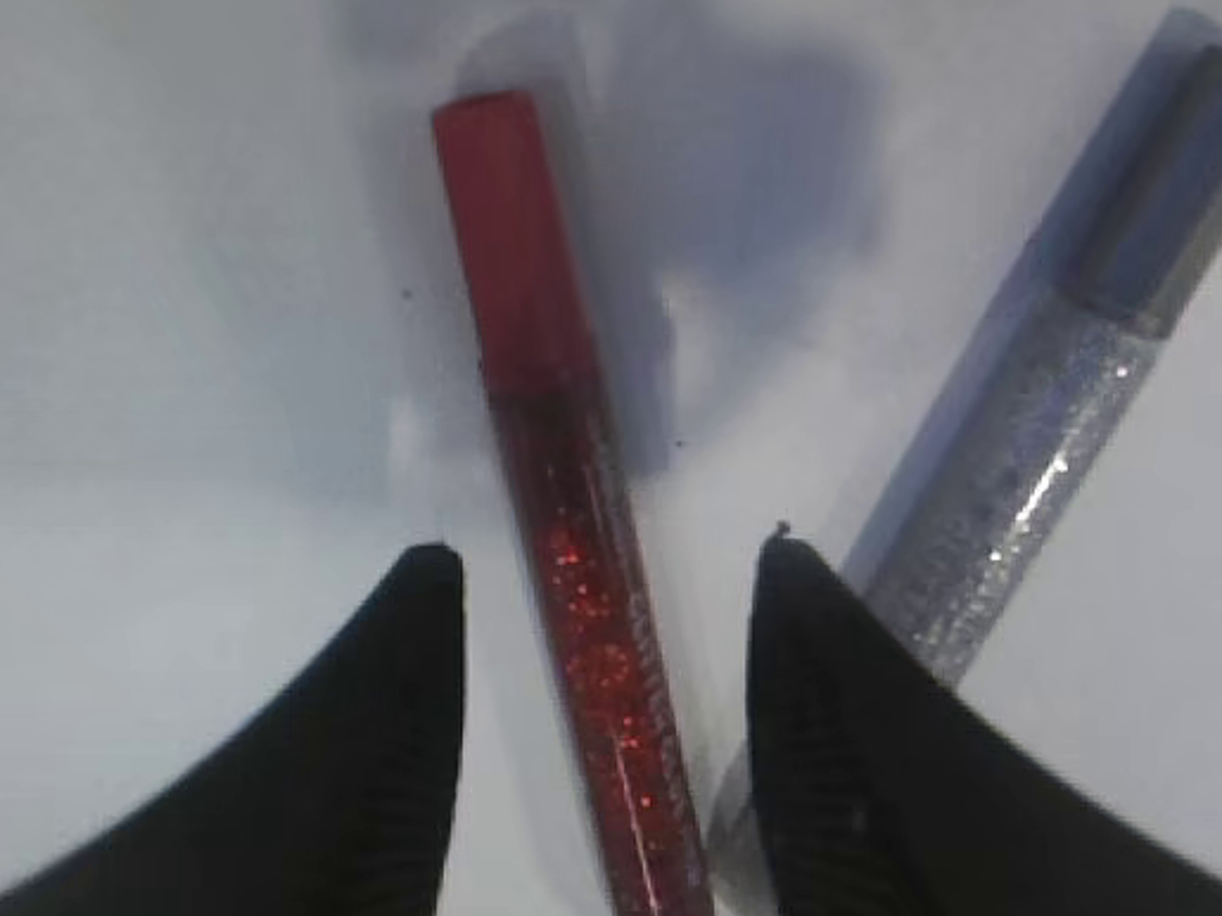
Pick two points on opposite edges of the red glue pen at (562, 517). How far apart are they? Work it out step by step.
Real size ≈ 1.3 cm
Edges: (520, 527), (624, 503)
Apparent size = √((624 - 520)² + (527 - 503)²) = 107 px
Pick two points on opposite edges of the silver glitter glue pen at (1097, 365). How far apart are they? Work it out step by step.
Real size ≈ 1.5 cm
Edges: (1024, 321), (1138, 390)
Apparent size = √((1138 - 1024)² + (390 - 321)²) = 133 px
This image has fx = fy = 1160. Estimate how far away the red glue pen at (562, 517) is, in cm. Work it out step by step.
Depth = focal length × real size / apparent size = 1160 × 1.3 / 107 = 14.1 cm
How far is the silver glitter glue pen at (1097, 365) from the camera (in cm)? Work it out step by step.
Depth = focal length × real size / apparent size = 1160 × 1.5 / 133 = 13.1 cm
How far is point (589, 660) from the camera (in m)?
0.143
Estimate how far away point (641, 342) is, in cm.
14.2
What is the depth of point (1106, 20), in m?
0.135
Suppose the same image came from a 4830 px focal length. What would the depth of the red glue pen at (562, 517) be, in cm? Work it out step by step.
Depth = focal length × real size / apparent size = 4830 × 1.3 / 107 = 58.7 cm
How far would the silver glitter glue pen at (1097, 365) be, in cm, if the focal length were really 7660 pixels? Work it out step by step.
Depth = focal length × real size / apparent size = 7660 × 1.5 / 133 = 86.4 cm
